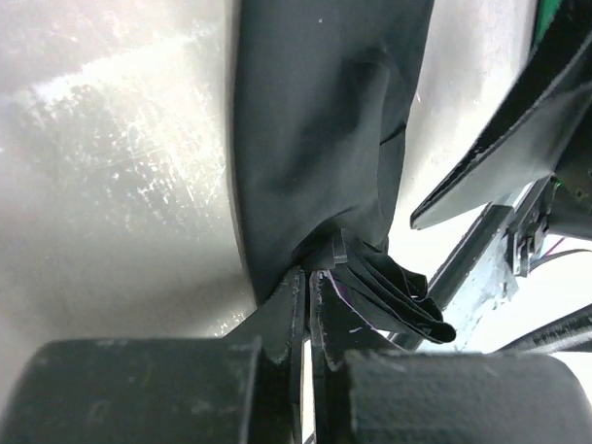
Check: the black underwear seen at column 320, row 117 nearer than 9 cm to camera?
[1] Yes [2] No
[2] No

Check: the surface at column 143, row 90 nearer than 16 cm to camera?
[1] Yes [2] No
[1] Yes

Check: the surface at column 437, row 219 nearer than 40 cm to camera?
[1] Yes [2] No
[1] Yes

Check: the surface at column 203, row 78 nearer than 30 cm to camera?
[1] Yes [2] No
[1] Yes

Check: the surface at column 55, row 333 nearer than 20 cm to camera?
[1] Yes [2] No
[1] Yes

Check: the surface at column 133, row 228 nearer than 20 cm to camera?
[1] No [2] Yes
[2] Yes

